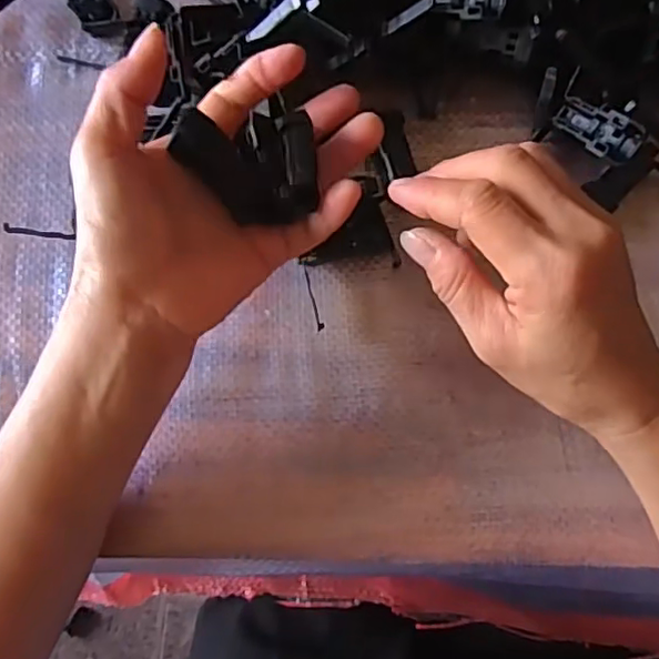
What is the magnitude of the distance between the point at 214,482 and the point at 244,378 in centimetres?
5.4

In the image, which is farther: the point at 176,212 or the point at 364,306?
the point at 364,306

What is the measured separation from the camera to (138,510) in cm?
31.4

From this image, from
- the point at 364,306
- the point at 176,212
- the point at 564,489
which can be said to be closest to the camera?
the point at 176,212

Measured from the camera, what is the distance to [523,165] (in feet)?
0.756

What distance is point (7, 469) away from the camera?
0.822 feet

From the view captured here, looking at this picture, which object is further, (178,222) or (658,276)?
(658,276)

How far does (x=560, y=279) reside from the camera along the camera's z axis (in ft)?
0.708

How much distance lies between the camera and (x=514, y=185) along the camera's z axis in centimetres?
23.0

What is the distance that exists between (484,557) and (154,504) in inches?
6.55

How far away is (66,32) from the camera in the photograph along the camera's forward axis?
366 mm

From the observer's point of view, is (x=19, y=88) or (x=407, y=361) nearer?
(x=407, y=361)

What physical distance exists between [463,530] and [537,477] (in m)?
0.045

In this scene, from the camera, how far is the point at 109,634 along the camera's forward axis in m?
0.977

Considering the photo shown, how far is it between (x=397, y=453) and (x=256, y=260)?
0.391 ft

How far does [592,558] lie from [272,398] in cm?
17.6

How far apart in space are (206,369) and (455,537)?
150 mm

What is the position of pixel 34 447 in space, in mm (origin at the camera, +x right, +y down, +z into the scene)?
(-115, 46, 248)

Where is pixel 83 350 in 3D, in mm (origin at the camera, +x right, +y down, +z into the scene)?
(-94, 8, 243)

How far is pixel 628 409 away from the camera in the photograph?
23.9 cm

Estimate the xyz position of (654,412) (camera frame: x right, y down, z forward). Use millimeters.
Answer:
(126, 32, 242)

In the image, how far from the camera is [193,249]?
25.6cm

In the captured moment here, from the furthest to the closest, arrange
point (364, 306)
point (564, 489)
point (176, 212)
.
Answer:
point (364, 306) > point (564, 489) > point (176, 212)
